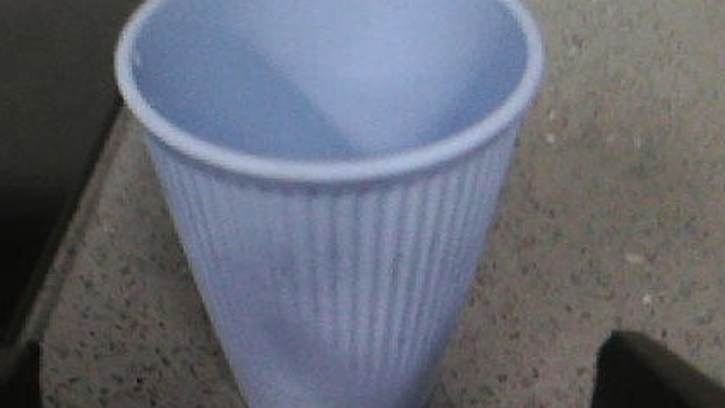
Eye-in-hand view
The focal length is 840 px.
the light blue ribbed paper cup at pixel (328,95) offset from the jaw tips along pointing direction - 11 cm.
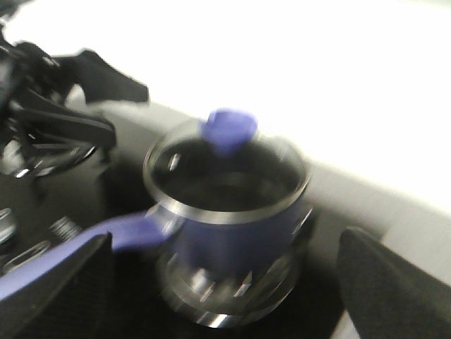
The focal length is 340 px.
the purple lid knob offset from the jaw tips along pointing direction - 25 cm.
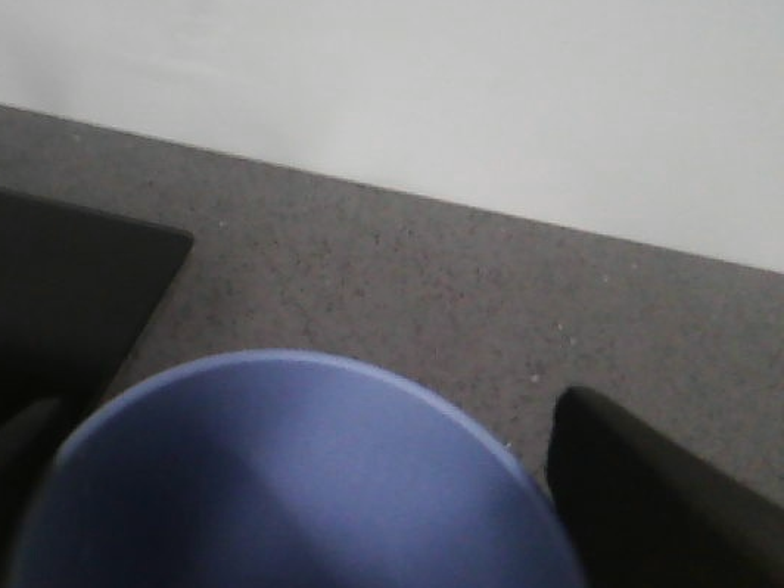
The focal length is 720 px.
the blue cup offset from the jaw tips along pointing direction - 2 cm.
